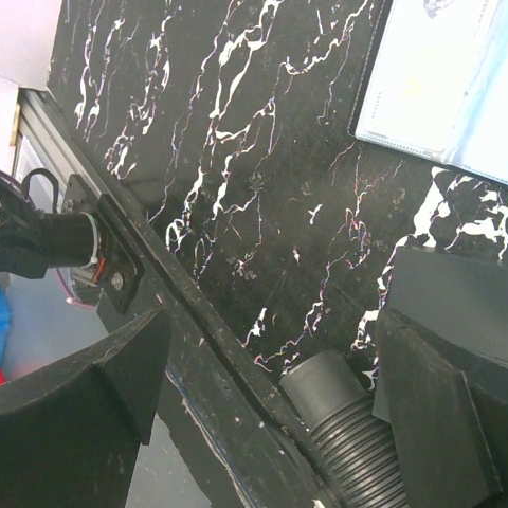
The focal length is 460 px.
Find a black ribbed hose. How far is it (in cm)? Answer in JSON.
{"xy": [331, 401], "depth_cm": 27.3}
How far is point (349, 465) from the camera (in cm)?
26.0
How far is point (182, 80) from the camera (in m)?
0.417
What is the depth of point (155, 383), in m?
0.131
